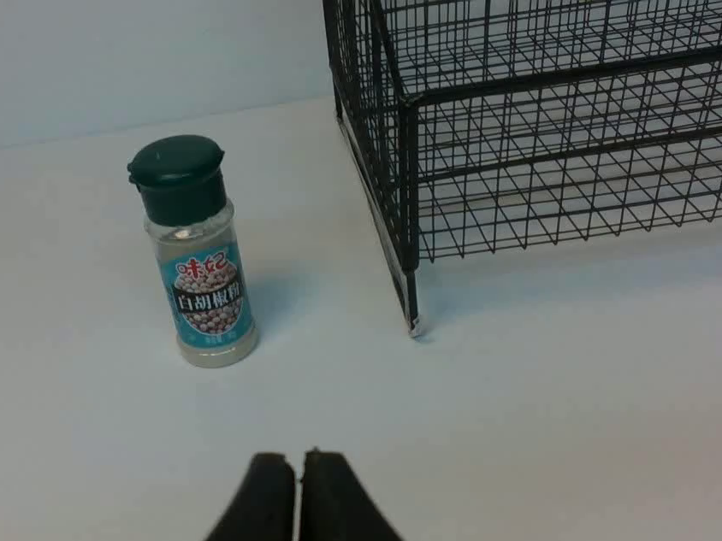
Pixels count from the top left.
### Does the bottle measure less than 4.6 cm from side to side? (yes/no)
yes

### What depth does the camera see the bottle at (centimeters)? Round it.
32 cm

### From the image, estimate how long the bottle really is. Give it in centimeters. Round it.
11 cm

